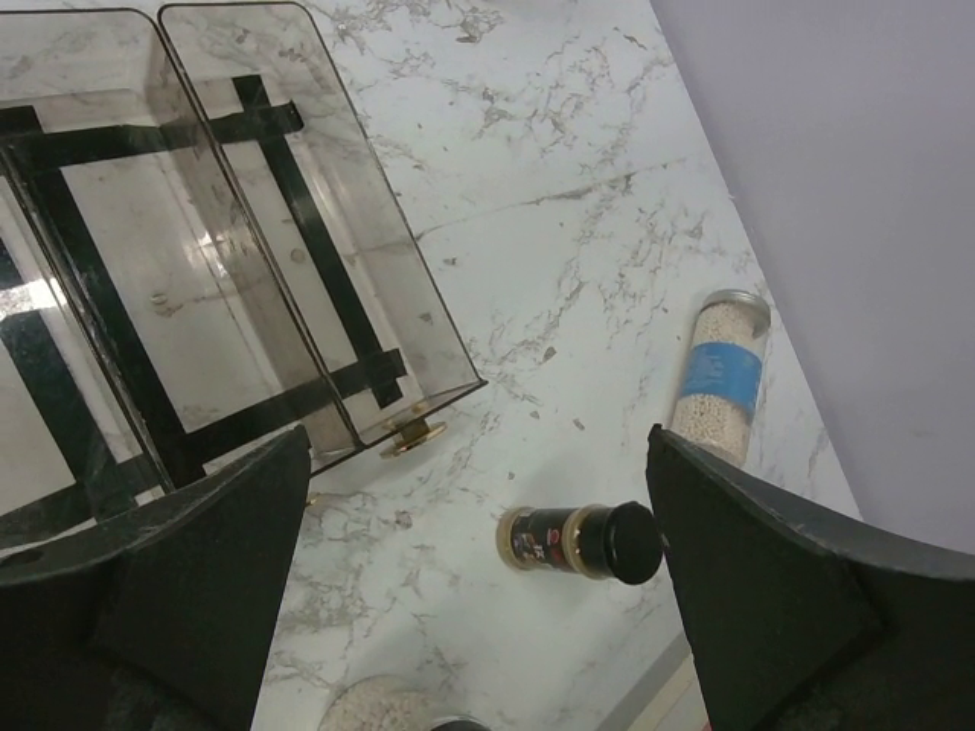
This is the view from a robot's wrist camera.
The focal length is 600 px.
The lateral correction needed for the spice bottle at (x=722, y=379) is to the right.
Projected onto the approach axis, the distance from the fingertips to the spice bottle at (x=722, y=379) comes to 211 millimetres.
